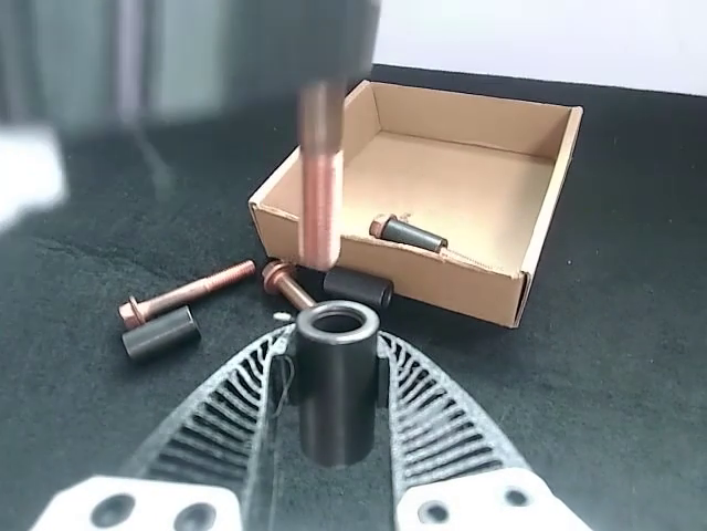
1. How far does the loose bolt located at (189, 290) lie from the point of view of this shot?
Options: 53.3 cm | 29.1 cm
29.1 cm
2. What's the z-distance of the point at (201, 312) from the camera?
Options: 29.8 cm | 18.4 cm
29.8 cm
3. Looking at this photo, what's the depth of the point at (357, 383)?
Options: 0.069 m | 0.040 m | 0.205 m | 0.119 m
0.119 m
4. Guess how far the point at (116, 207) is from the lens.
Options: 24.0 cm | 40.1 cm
40.1 cm
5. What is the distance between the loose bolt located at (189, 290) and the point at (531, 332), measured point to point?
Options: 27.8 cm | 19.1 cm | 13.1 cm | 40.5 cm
19.1 cm
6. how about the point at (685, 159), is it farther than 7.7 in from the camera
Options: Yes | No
Yes
